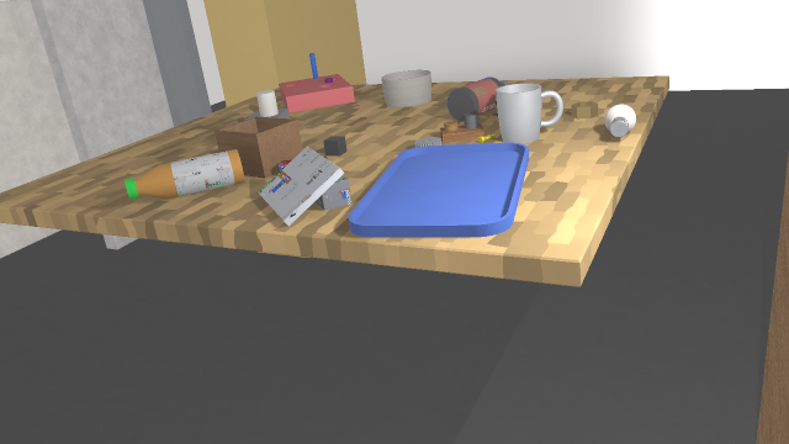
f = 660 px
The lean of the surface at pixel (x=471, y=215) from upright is 90°.
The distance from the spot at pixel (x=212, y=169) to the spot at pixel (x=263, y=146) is 8.7 centimetres.
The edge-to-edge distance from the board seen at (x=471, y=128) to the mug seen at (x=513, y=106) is 2.9 centimetres.
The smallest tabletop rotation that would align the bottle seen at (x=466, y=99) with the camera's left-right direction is 50°.
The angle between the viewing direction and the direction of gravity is 68°.
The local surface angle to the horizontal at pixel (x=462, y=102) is 90°.
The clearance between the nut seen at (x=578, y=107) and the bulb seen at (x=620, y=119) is 9.1 centimetres.
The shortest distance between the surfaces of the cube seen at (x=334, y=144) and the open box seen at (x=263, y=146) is 3.8 centimetres.
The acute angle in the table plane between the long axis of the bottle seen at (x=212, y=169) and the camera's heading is 72°.
